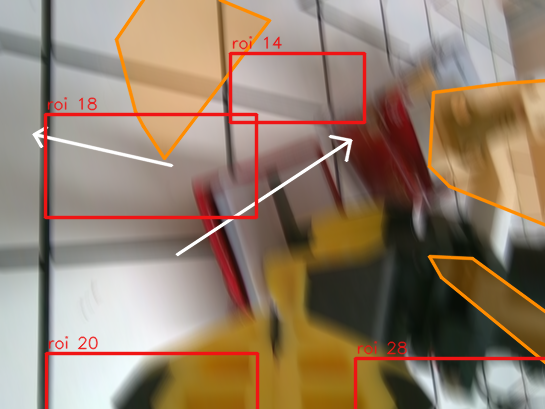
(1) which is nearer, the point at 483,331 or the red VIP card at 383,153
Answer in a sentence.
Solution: Of the point at 483,331 and the red VIP card at 383,153, the shallower in depth is the point at 483,331.
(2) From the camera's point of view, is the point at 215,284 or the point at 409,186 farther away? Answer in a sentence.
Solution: Comparing the point at 215,284 and the point at 409,186, the more distant object is the point at 409,186.
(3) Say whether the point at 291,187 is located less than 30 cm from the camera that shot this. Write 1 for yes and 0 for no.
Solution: 1
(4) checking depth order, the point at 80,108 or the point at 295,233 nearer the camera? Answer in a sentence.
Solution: Between the point at 80,108 and the point at 295,233, the lens is nearest to the point at 80,108.
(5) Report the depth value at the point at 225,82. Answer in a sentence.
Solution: The estimated depth of the point at 225,82 from the camera is 22.4 cm.
